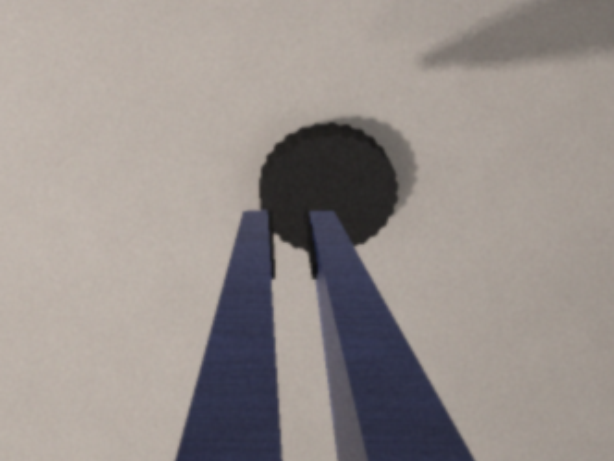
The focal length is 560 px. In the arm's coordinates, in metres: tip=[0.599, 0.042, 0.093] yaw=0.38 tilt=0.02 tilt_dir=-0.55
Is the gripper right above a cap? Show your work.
Cap: pixel (328, 182)
Spot straight below the gripper: (274, 108)
Offset right in the picture: about 0.022 m
Offset up in the picture: about -0.027 m
Picture right, in the arm's axes = (cos(yaw), sin(yaw)) = (cos(0.38), sin(0.38)) = (0.929, 0.371)
Picture up, in the arm's axes = (-sin(yaw), cos(yaw)) = (-0.371, 0.929)
Move = offset right * picture right + offset up * picture up = 0.022 * (0.929, 0.371) + (-0.027) * (-0.371, 0.929) = (0.030, -0.017) m
New position = tip + move = (0.599, 0.042) + (0.030, -0.017) = (0.629, 0.025) m
Distance to move = sqrt(0.030^2 + (-0.017)^2) = 0.034 m
Lined up (within 0.02 m)? 0.034 >= 0.02, so no
